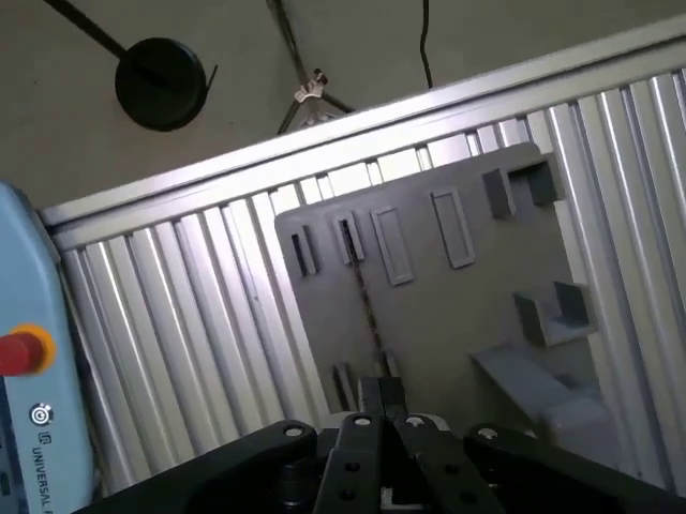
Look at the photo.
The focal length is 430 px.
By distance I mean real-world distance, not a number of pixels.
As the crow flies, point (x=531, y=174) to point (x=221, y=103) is 39 inches.
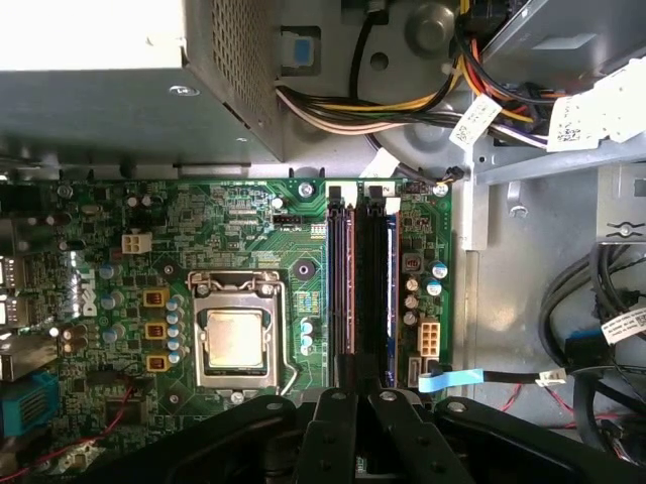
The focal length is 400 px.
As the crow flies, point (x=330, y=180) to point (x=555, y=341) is 6 inches.
